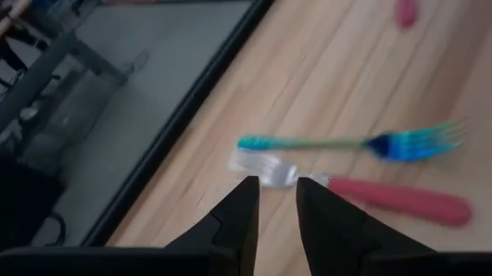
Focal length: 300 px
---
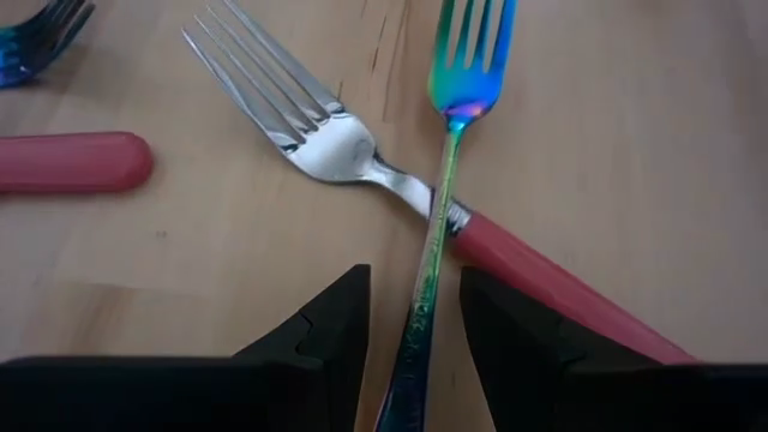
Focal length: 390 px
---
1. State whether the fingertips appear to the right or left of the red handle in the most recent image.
Right.
